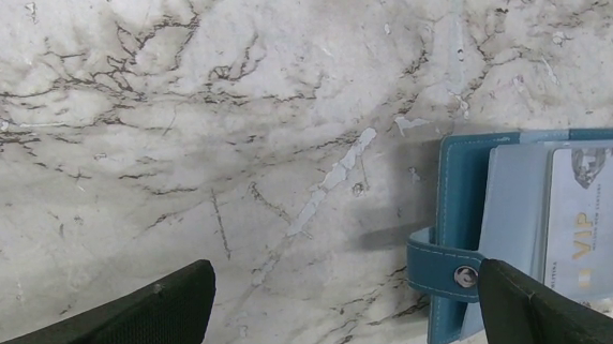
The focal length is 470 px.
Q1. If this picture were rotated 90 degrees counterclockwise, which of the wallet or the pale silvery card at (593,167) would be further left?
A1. the pale silvery card

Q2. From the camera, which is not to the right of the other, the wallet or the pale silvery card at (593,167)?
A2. the wallet

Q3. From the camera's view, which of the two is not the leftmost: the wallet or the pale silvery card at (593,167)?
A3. the pale silvery card

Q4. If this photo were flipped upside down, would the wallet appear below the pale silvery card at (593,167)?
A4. no

